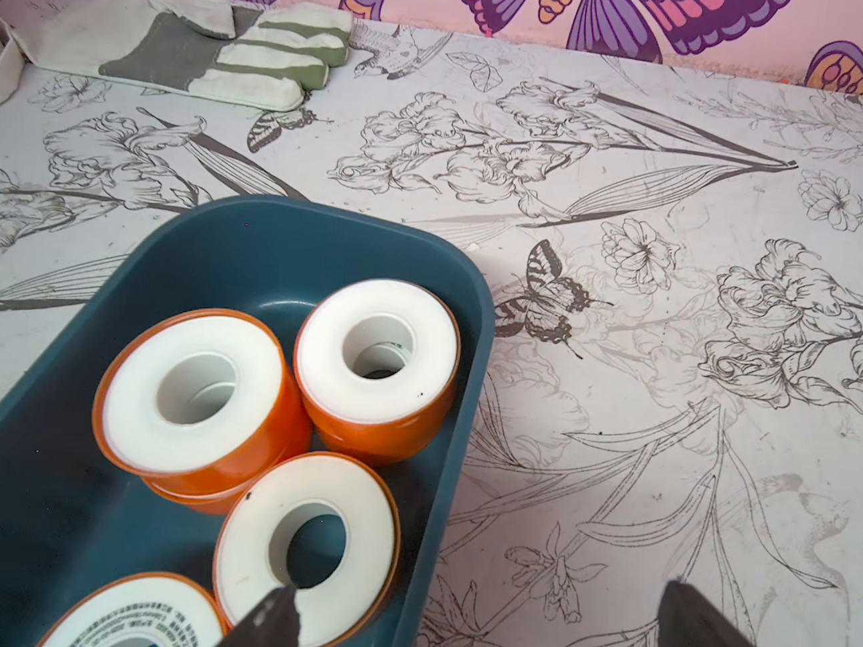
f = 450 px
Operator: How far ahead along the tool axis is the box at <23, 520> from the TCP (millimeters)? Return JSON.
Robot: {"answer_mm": 65}
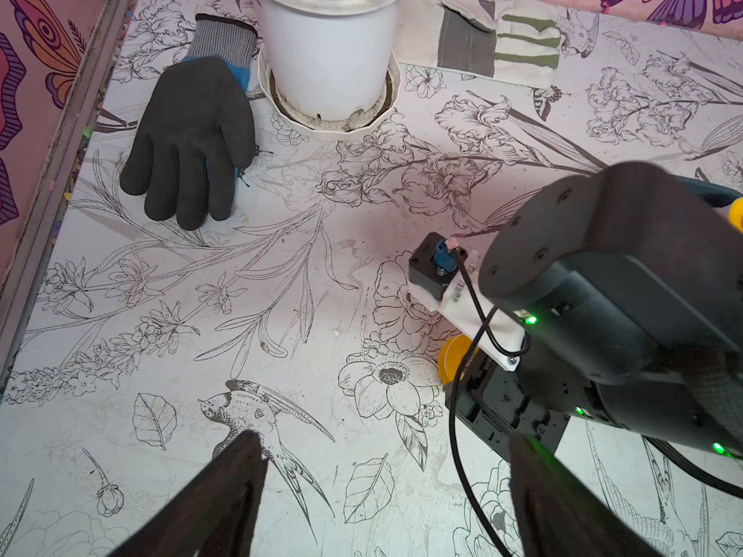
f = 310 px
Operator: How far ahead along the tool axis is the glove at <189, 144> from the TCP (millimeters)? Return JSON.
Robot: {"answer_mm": 275}
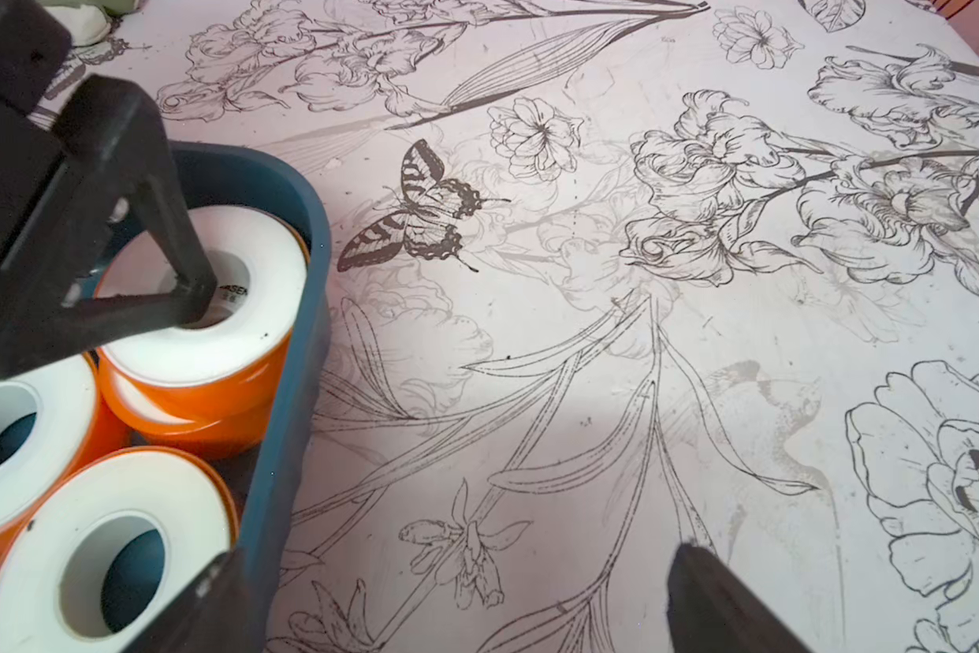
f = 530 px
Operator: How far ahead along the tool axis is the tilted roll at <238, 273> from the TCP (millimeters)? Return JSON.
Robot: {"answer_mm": 107}
